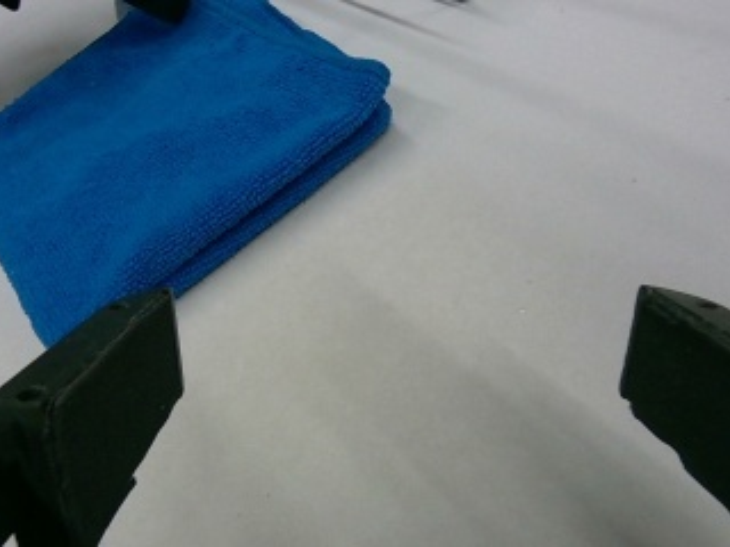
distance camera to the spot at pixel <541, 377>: 5 in
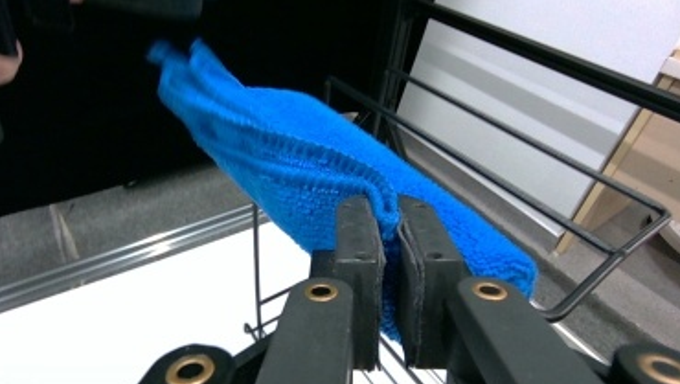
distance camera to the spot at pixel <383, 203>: 4 in
